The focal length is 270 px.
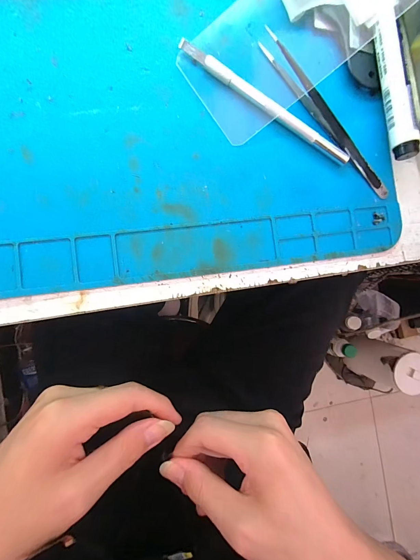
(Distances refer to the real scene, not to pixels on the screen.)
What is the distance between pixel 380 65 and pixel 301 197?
0.101 m

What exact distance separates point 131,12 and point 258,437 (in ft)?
0.944

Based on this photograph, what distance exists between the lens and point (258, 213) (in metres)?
0.177

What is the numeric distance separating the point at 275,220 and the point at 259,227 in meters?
0.012

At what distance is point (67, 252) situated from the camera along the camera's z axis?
16.4 cm

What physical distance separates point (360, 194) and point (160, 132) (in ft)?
0.460

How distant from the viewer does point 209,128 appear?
0.581 ft

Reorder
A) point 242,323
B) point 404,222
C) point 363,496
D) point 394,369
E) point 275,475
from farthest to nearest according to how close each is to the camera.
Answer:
point 363,496
point 394,369
point 242,323
point 404,222
point 275,475

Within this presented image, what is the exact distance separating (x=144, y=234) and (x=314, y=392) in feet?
3.532

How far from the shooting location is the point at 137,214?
0.554 feet

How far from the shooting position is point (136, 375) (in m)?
0.428

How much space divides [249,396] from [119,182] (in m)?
0.373

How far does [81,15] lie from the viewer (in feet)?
0.558

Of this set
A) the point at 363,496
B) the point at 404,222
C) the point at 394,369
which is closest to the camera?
the point at 404,222

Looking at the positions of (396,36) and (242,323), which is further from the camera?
(242,323)

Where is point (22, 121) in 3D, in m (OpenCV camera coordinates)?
(-0.114, -0.096, 0.164)

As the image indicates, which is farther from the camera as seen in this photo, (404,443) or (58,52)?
(404,443)

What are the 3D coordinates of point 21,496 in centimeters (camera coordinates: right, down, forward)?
(-10.2, 11.8, 14.7)

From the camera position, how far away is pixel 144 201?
6.68 inches

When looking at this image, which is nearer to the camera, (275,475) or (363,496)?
(275,475)

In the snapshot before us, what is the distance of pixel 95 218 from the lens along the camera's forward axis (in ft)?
0.549

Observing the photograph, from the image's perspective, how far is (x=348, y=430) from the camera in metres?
1.051

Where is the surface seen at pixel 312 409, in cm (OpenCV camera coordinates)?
(39.2, 49.5, 103.0)
